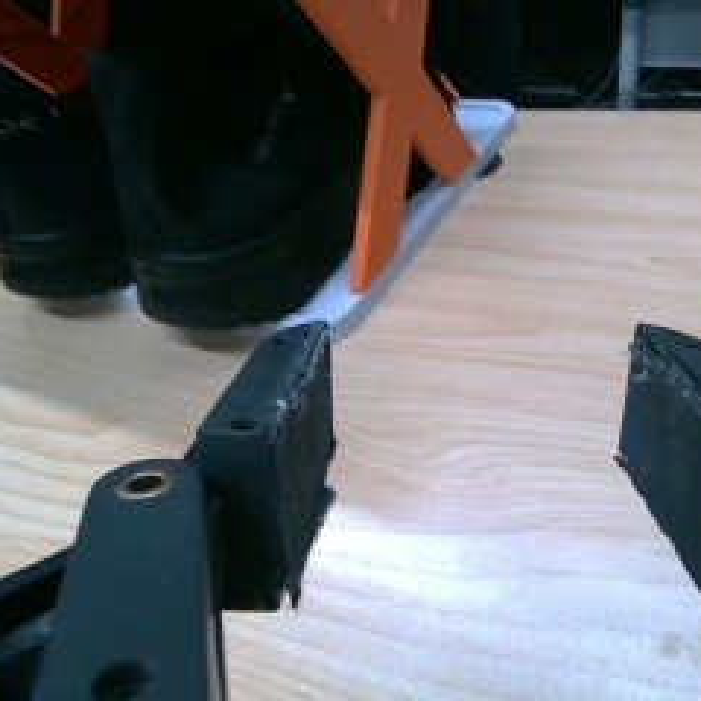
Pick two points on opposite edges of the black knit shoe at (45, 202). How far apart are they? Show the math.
Actual span ~ 10.4 cm
Endpoints: (24, 84), (62, 296)
Span in the image = sqrt((62 - 24)**2 + (296 - 84)**2) = 215 px
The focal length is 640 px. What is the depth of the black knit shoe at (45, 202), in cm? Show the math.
Depth = focal length * actual span / span in the image = 640 * 10.4 / 215 = 31.0 cm
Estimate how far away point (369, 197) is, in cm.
29.7
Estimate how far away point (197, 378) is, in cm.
29.8
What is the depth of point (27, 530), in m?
0.25
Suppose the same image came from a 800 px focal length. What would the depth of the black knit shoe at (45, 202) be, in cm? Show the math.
Depth = focal length * actual span / span in the image = 800 * 10.4 / 215 = 38.7 cm
